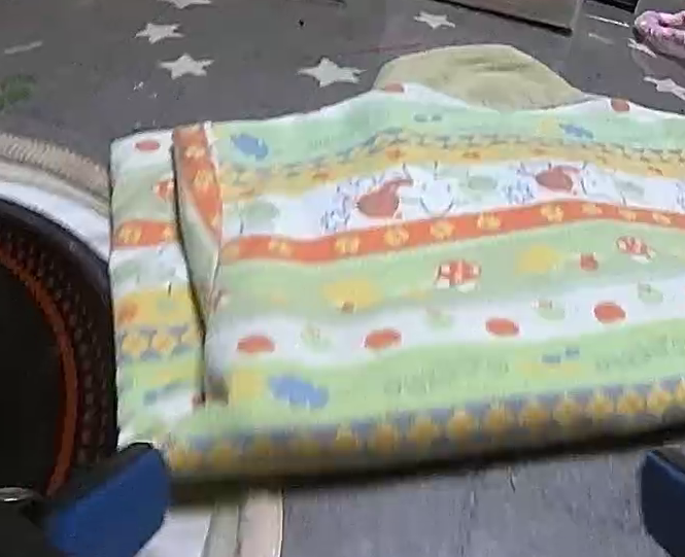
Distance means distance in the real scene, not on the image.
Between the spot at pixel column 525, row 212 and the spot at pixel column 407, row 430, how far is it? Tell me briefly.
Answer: The distance is about 101 mm.
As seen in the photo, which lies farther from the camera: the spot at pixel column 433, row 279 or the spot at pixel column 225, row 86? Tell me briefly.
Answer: the spot at pixel column 225, row 86
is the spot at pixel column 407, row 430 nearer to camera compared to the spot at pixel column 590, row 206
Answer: Yes.
